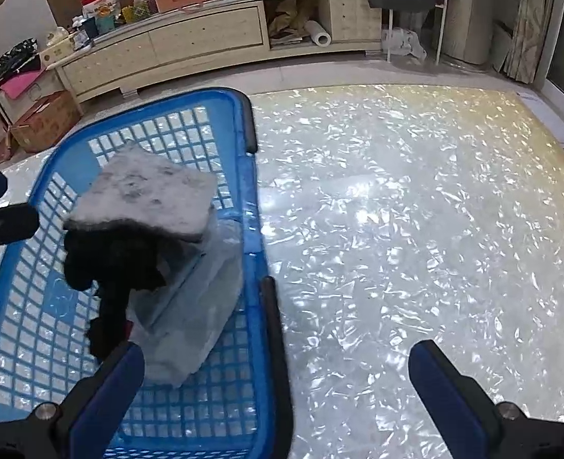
In this photo, of point (328,312) and point (338,144), the one closer to the camera is point (328,312).
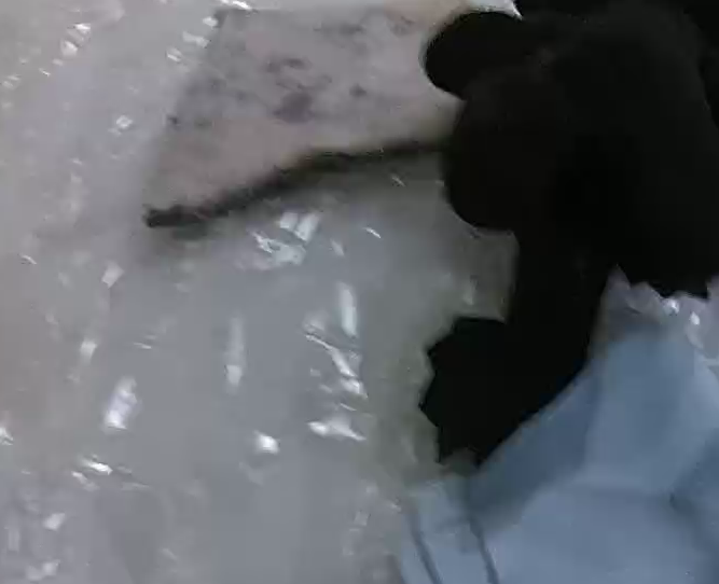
In this photo, of point (438,4) and point (553,537), the one closer to the camera is point (553,537).
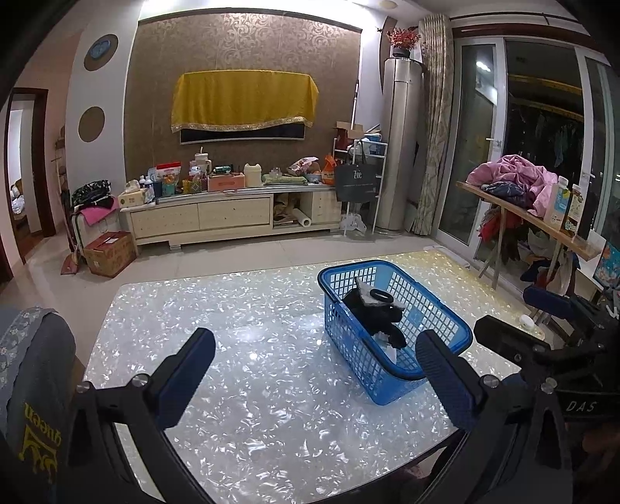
In this photo, of point (266,93) and point (283,430), the one closer to the camera is point (283,430).
